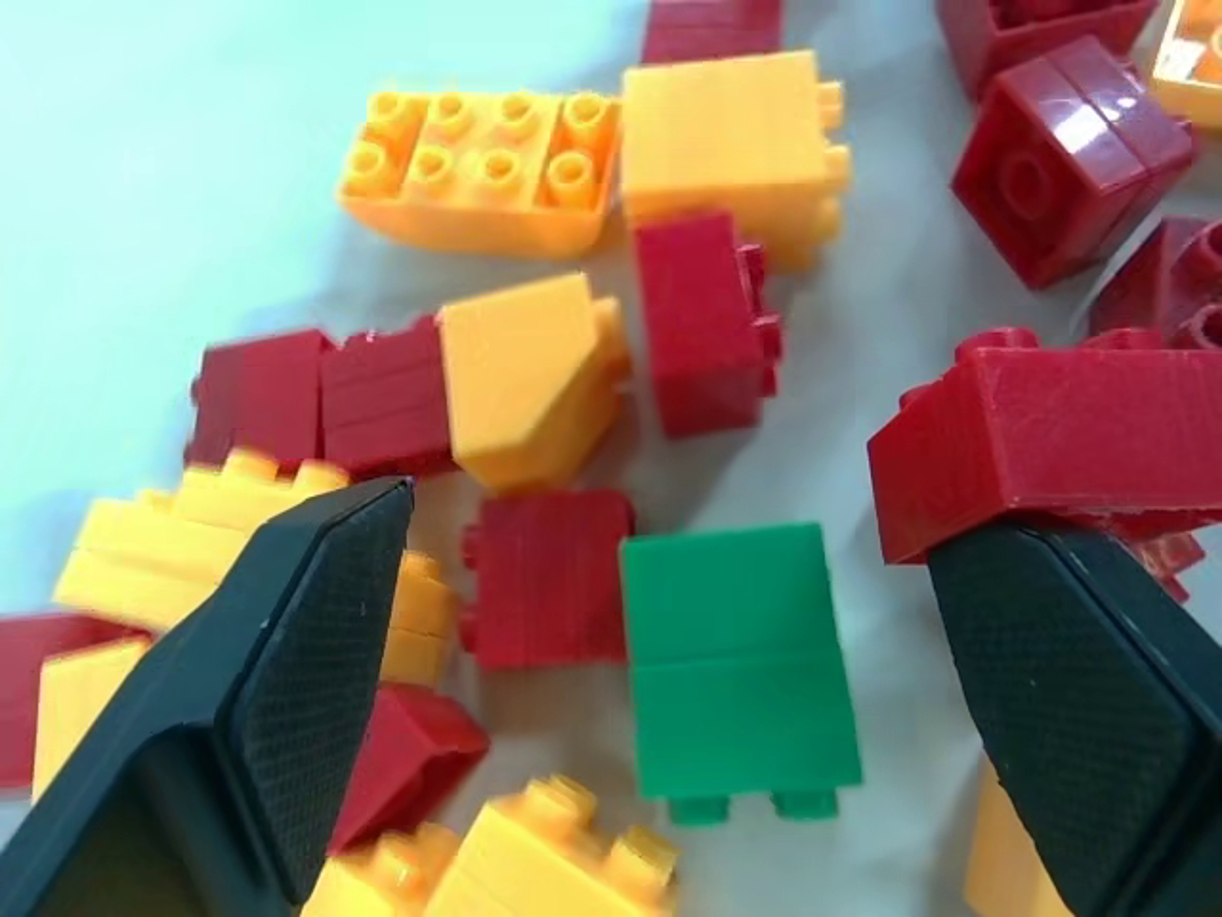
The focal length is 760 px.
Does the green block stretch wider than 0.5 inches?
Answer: yep
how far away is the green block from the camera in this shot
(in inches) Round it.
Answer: 4 inches
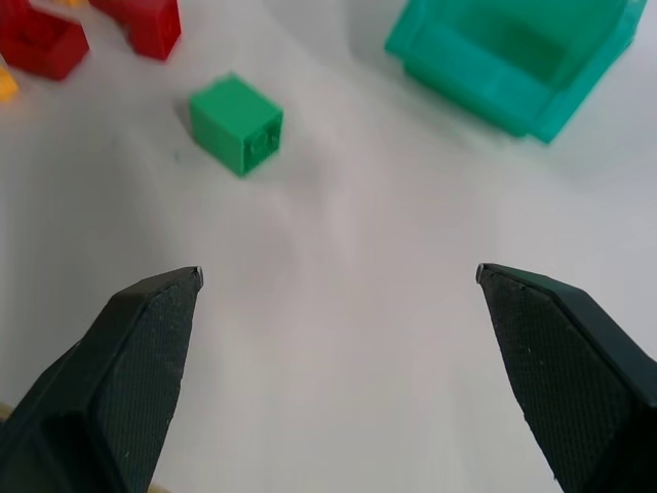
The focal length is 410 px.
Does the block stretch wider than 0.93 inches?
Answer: yep
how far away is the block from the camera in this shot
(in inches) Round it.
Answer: 8 inches
